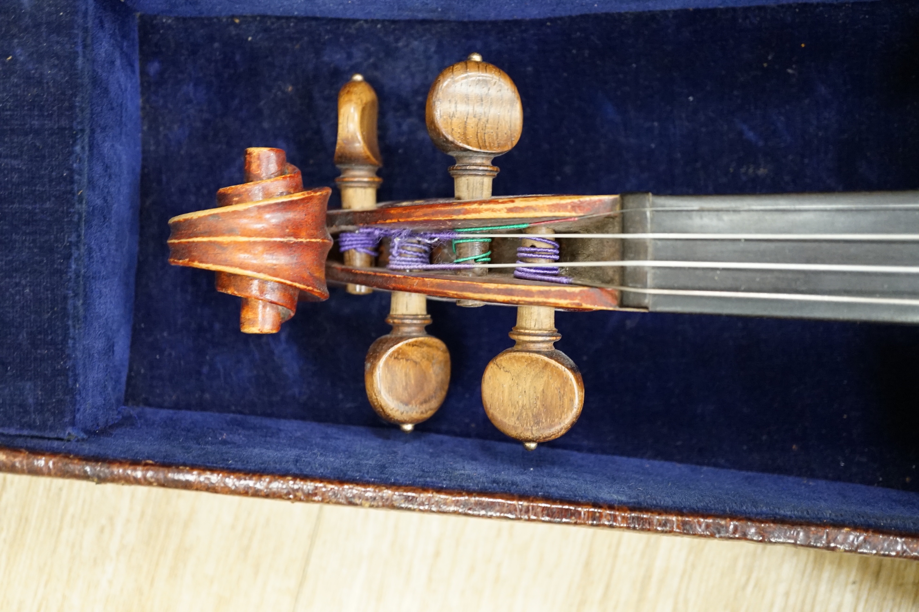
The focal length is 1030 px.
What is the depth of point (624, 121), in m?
0.270
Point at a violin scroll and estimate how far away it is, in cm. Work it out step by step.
Position in the image: (260, 240)
Endpoints: (256, 332), (264, 147)
Span in the image = sqrt((264 - 256)^2 + (332 - 147)^2) = 185 px
Actual span: about 4.1 cm
Distance = focal length * actual span / span in the image = 1030 * 4.1 / 185 = 22.8 cm
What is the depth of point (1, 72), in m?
0.256
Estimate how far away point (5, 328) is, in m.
0.259
